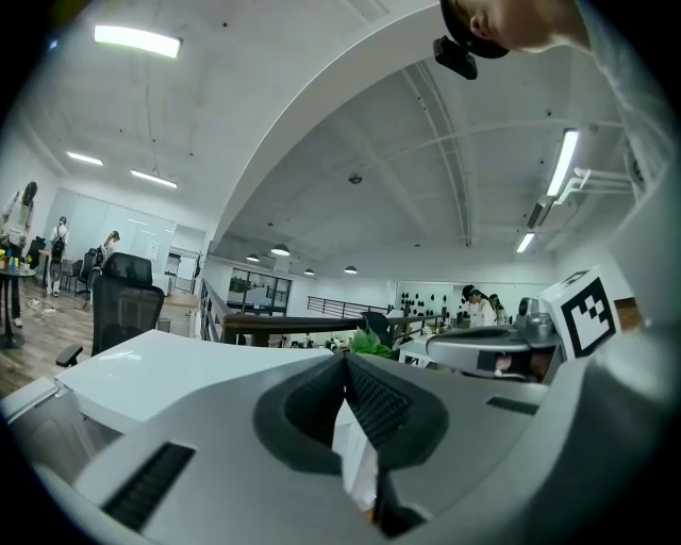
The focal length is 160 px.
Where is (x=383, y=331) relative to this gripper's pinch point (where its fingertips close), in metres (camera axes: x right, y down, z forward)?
(0.341, 0.419, 1.090)

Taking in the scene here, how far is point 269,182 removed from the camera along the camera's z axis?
9.537 ft

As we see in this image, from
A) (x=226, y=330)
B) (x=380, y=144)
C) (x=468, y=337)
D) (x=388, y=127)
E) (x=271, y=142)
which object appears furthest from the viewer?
(x=380, y=144)

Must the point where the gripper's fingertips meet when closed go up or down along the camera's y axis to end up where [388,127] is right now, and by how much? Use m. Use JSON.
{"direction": "up", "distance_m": 1.977}

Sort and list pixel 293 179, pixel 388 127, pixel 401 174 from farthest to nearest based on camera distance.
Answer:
1. pixel 293 179
2. pixel 401 174
3. pixel 388 127

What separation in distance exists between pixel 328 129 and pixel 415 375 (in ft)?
8.87

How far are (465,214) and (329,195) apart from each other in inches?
120.44

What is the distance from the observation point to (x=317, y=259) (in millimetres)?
5661

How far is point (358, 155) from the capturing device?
2217 mm

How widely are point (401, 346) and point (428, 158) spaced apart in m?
2.65

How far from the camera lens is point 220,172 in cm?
267.6

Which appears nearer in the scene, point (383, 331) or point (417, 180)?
point (383, 331)

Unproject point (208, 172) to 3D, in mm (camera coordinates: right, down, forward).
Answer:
(-2910, -2198, 2628)

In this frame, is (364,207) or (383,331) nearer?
(383,331)

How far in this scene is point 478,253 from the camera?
156.06 inches

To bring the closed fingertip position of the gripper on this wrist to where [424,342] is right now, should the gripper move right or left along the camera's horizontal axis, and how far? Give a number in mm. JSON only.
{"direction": "right", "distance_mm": 966}

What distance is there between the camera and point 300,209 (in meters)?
3.73

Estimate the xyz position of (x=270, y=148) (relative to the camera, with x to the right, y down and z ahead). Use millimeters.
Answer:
(-505, -912, 959)

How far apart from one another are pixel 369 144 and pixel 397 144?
403mm

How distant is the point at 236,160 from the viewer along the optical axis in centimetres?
240.5

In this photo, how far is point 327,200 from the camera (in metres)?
3.37

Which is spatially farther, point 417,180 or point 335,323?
point 417,180

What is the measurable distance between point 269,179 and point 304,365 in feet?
11.83

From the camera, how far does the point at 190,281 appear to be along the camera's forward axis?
3240 mm

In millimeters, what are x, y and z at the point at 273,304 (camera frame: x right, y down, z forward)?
(-2176, 1103, 5074)

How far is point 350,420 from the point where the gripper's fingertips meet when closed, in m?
0.14

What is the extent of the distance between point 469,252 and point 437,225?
1667 mm
